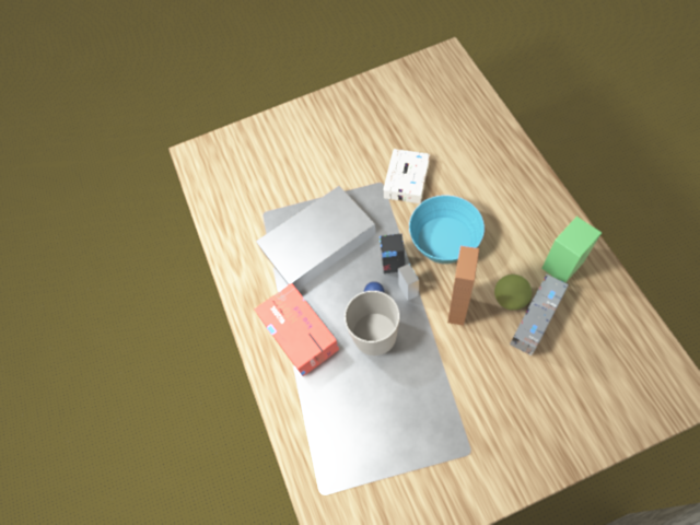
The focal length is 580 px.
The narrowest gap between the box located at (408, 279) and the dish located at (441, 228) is 4.0 cm.
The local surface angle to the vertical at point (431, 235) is 90°.
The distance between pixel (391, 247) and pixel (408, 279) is 6.7 cm.
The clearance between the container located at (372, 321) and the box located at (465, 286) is 9.1 cm.
